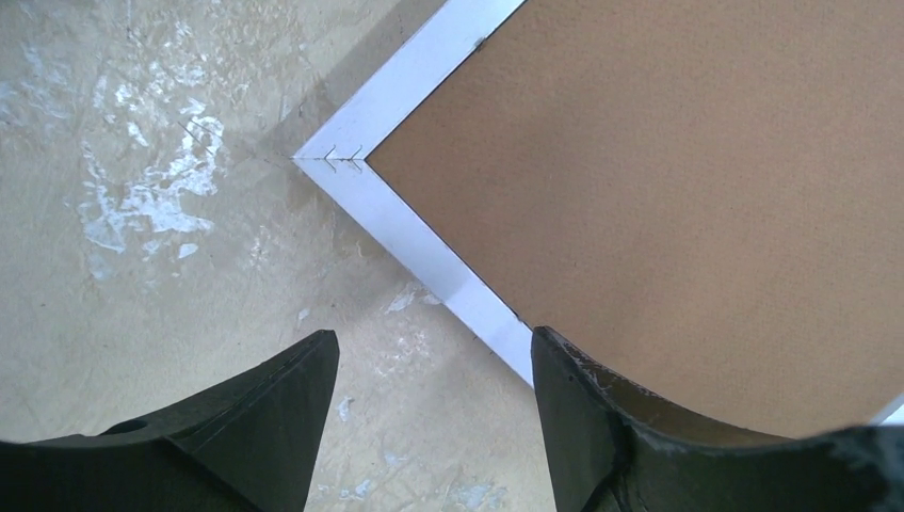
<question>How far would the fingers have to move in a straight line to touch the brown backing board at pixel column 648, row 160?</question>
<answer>0.123 m</answer>
